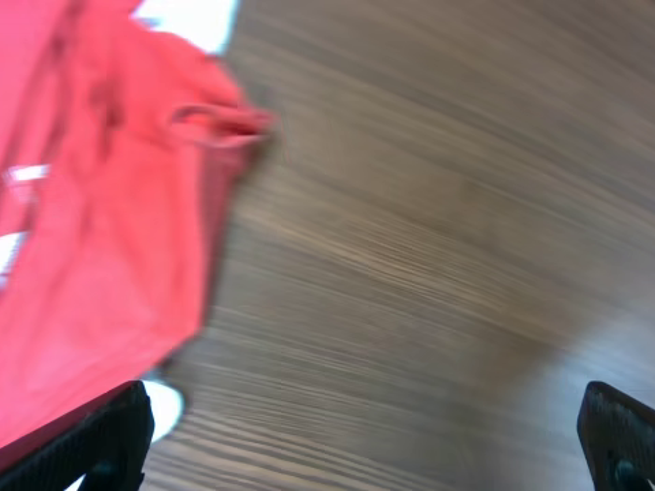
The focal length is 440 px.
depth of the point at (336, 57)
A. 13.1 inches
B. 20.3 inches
A
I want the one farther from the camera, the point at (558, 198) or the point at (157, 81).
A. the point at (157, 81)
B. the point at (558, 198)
B
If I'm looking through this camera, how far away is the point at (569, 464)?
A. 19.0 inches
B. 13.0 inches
B
